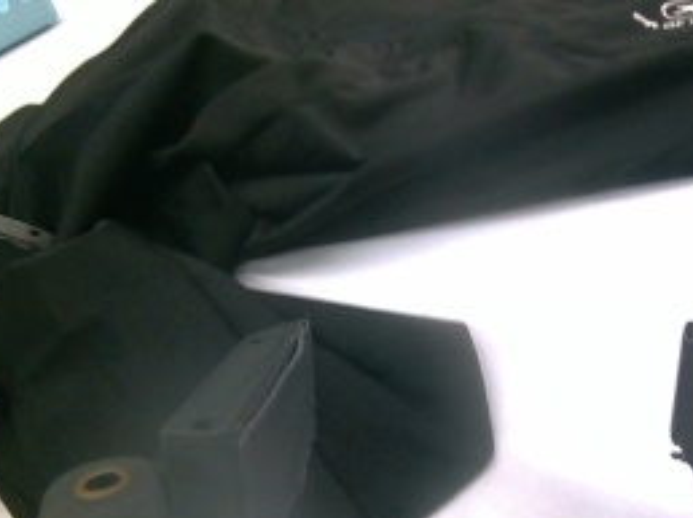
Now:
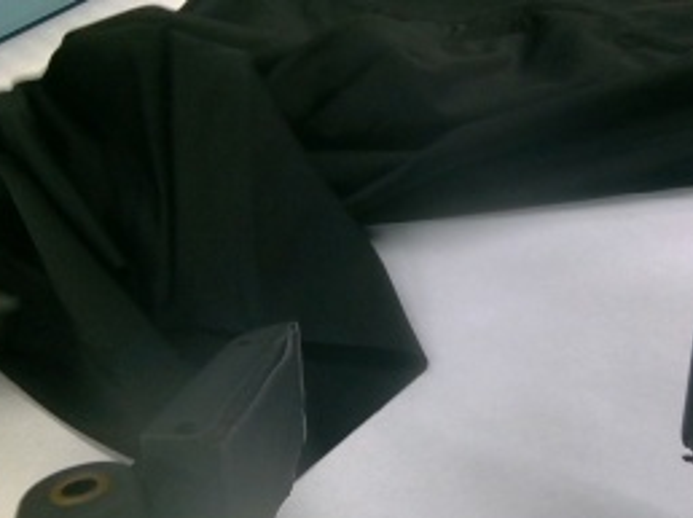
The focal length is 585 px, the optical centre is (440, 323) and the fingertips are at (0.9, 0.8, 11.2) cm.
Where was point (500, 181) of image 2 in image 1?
[439, 194]
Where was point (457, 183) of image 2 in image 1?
[397, 199]
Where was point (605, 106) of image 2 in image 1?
[535, 115]
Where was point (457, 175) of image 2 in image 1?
[396, 192]
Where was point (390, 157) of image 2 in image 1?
[326, 178]
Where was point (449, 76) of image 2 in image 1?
[384, 96]
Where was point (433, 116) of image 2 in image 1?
[368, 136]
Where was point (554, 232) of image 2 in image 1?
[495, 240]
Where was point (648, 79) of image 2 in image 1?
[576, 86]
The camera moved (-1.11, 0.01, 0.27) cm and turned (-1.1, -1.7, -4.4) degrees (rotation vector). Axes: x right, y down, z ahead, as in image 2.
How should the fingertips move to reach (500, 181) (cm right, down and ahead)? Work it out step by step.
Match in image 1: (439, 194)
Lens distortion: small
With the camera's turn undone = (439, 194) rotated by (1.1, 1.7, 4.4) degrees = (467, 183)
Shift in x = 467 - 500 = -33 px
Pixels from centre = 467 - 440 = 27 px
Depth = (focal length * move right - pixels from centre * move ahead) / shift = (585 * (-1.11) - 27 * 0.27) / (-33) = (-649.35 - 7.29) / (-33) = -656.64 / (-33) = 19.9 cm
Right of the camera = (x - centre x) * depth / focal length = (500 - 440) * 19.9 / 585 = 2.0 cm
Down from the camera = (y - centre y) * depth / focal length = (181 - 323) * 19.9 / 585 = -4.8 cm
Offset = (right, down, depth) - fingertips = (2.0, -4.8, 19.9) - (0.9, 0.8, 11.2) = (1.1, -5.6, 8.7) cm
Between the fingers? no
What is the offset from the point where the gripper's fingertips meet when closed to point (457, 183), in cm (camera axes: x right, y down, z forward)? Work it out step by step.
Match in image 1: (397, 199)
Lens distortion: small
With the camera's turn undone = (397, 199) rotated by (1.1, 1.7, 4.4) degrees = (424, 185)
Shift in x = 424 - 457 = -33 px
Pixels from centre = 424 - 440 = -16 px
Depth = (focal length * move right - pixels from centre * move ahead) / shift = (585 * (-1.11) - (-16) * 0.27) / (-33) = (-649.35 - (-4.32)) / (-33) = -645.03 / (-33) = 19.5 cm
Right of the camera = (x - centre x) * depth / focal length = (457 - 440) * 19.5 / 585 = 0.6 cm
Down from the camera = (y - centre y) * depth / focal length = (183 - 323) * 19.5 / 585 = -4.7 cm
Offset = (right, down, depth) - fingertips = (0.6, -4.7, 19.5) - (0.9, 0.8, 11.2) = (-0.3, -5.5, 8.3) cm
Between the fingers? no
